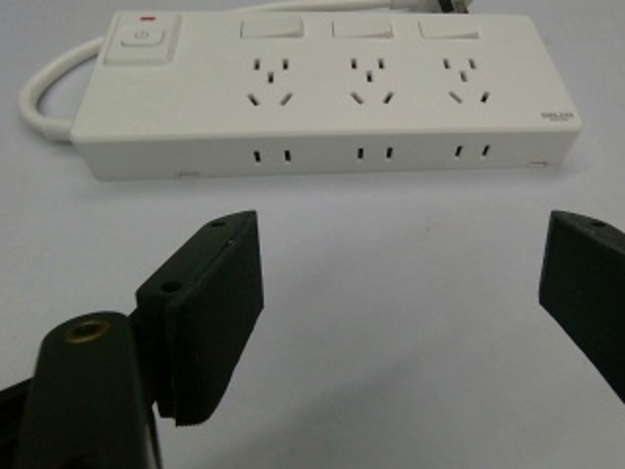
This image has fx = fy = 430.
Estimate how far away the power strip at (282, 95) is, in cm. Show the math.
True span ≈ 20.9 cm
Opposite edges: (86, 95), (567, 95)
Apparent span = 567 - 86 = 481 px
Distance = focal length * true span / apparent span = 430 * 20.9 / 481 = 18.7 cm
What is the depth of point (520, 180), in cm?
19.8
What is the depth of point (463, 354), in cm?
15.4
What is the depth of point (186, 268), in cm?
7.8
